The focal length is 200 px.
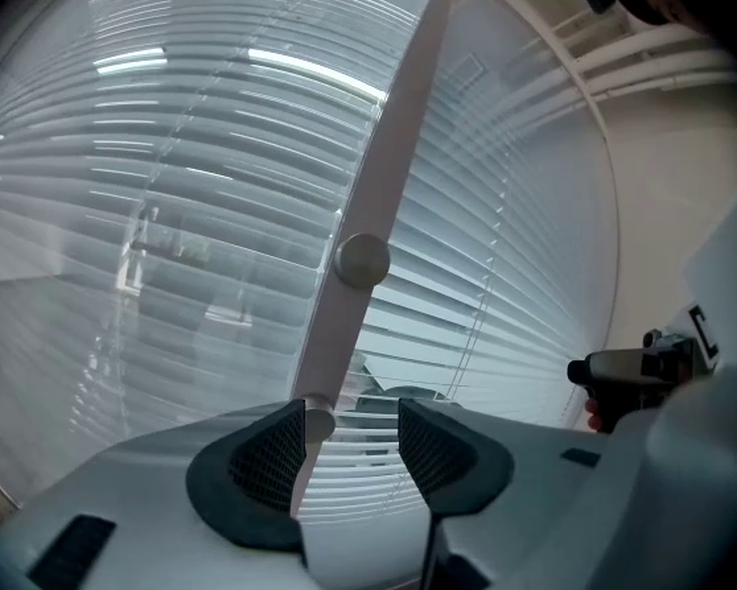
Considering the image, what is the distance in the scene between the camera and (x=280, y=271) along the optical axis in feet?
0.647

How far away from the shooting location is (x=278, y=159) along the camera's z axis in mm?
176

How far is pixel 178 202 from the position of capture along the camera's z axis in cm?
14.4

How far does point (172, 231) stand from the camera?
0.146 meters

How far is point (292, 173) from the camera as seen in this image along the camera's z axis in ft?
0.608

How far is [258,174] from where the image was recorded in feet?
0.565

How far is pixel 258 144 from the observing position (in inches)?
6.50

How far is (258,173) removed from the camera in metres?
0.172
